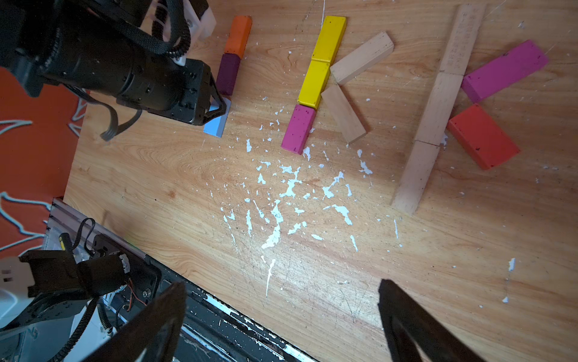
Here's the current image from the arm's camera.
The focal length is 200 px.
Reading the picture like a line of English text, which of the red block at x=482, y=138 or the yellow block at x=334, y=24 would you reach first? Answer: the yellow block
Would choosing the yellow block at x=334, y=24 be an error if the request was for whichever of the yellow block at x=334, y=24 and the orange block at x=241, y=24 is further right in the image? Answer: no
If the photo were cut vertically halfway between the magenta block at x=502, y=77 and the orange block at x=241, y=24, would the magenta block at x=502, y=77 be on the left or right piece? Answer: right
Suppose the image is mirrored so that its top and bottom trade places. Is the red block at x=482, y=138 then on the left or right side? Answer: right
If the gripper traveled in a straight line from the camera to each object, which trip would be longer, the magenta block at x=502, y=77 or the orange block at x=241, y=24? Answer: the orange block
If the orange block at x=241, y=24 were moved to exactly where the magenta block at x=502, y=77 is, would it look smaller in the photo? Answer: no
